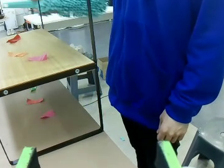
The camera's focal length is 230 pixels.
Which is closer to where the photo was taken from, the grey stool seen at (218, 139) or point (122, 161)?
point (122, 161)
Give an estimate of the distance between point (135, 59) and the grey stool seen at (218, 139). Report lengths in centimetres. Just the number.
73.4
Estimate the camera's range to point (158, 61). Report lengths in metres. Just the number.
0.532
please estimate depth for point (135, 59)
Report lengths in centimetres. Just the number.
57.3
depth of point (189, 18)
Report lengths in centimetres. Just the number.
44.9
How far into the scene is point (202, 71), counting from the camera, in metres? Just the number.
0.446
